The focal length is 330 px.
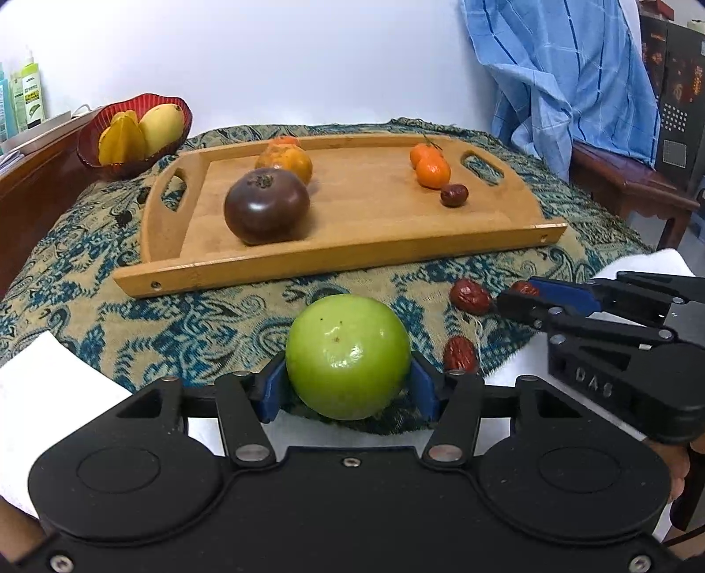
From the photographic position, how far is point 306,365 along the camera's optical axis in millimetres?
123

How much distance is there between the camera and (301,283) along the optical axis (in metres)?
0.228

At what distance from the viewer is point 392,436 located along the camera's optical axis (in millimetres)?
152

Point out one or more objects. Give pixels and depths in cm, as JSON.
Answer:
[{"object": "dark purple tomato", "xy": [267, 206], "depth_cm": 21.5}, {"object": "wooden tray", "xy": [370, 258], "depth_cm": 23.1}, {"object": "green apple", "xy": [348, 355], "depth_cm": 12.1}, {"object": "patterned cloth", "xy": [176, 318], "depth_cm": 19.5}, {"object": "red bowl", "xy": [186, 119], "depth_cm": 45.4}]

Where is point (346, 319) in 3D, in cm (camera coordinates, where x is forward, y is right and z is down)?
(13.0, -0.2, 1.3)

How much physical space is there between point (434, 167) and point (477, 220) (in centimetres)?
7.4

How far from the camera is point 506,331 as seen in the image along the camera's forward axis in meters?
0.207

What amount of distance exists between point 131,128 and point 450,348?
19.30 inches

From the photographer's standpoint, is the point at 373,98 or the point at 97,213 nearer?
the point at 97,213

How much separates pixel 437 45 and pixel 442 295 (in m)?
0.732

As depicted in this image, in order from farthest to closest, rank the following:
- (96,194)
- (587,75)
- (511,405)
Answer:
(587,75), (96,194), (511,405)

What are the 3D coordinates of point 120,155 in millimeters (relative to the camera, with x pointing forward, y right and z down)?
(374, -348, -193)

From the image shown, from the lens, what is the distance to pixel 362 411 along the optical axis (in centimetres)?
12.5

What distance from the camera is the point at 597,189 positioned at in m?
0.549

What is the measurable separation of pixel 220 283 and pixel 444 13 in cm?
81.4

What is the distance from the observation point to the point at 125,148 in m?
0.372

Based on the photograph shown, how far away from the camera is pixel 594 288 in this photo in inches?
6.45

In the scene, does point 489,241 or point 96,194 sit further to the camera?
point 96,194
